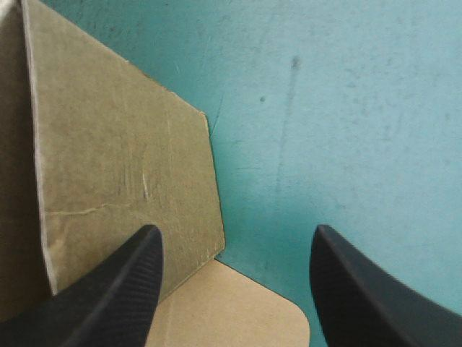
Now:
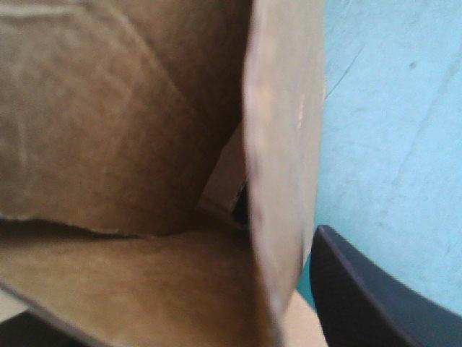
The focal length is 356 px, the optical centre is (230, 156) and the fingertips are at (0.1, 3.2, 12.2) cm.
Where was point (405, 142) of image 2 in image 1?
[274, 156]
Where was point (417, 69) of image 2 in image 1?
[266, 101]
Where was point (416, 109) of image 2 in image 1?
[274, 131]
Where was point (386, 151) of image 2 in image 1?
[264, 167]
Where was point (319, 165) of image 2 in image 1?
[219, 193]
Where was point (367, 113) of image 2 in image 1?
[242, 143]
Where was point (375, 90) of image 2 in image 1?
[242, 125]
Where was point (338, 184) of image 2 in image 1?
[238, 202]
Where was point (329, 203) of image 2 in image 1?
[235, 218]
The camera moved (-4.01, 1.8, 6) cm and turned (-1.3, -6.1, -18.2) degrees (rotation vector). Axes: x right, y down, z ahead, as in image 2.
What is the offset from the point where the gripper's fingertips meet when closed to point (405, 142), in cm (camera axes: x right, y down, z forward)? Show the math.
Match in image 1: (274, 156)
Lens distortion: small
Without the rotation = (274, 156) rotated by (1.3, 6.1, 18.2) degrees = (312, 168)
Shift in x = 312 − 405 = -93 px
Pixels from centre = 312 − 230 = 82 px
Depth = (focal length × move right − pixels from centre × move ahead) ÷ shift = (356 × (-4.01) − 82 × 6) ÷ (-93) = (-1427.56 − 492) ÷ (-93) = -1919.56 ÷ (-93) = 20.6 cm
Right of the camera = (x − centre x) × depth ÷ focal length = (405 − 230) × 20.6 ÷ 356 = 10.1 cm
Down from the camera = (y − centre y) × depth ÷ focal length = (142 − 156) × 20.6 ÷ 356 = -0.8 cm
From the fingertips = (right, down, depth) − fingertips = (10.1, -0.8, 20.6) − (0.1, 3.2, 12.2) = (10.0, -4.0, 8.4) cm
Between the fingers? no
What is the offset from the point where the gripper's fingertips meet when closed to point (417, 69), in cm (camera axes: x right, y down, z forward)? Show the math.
Match in image 1: (266, 101)
Lens distortion: small
Without the rotation = (266, 101) rotated by (1.3, 6.1, 18.2) degrees = (322, 112)
Shift in x = 322 − 417 = -95 px
Pixels from centre = 322 − 230 = 92 px
Depth = (focal length × move right − pixels from centre × move ahead) ÷ shift = (356 × (-4.01) − 92 × 6) ÷ (-95) = (-1427.56 − 552) ÷ (-95) = -1979.56 ÷ (-95) = 20.8 cm
Right of the camera ≈ 10.8 cm
Down from the camera ≈ -5.0 cm
From the fingertips = (right, down, depth) − fingertips = (10.8, -5.0, 20.8) − (0.1, 3.2, 12.2) = (10.7, -8.2, 8.6) cm
Between the fingers? no
